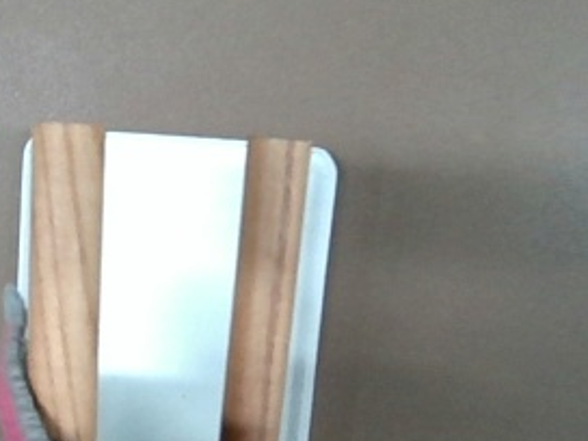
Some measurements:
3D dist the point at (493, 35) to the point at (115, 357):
16.6 cm
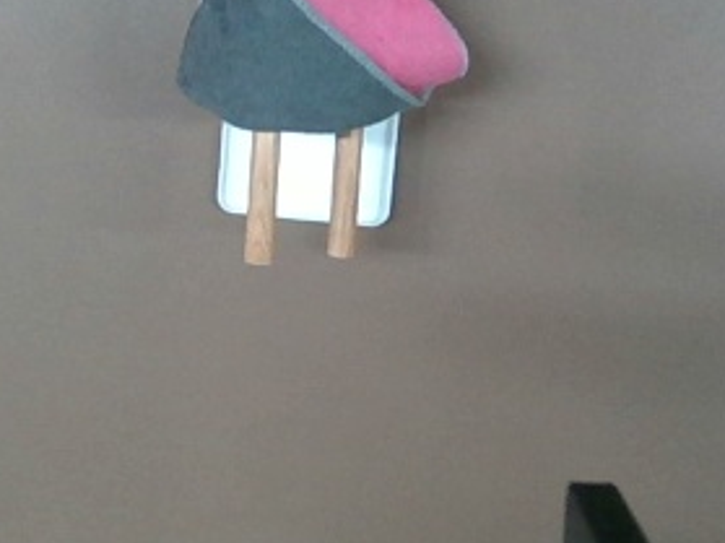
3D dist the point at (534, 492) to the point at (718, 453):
11.8 cm
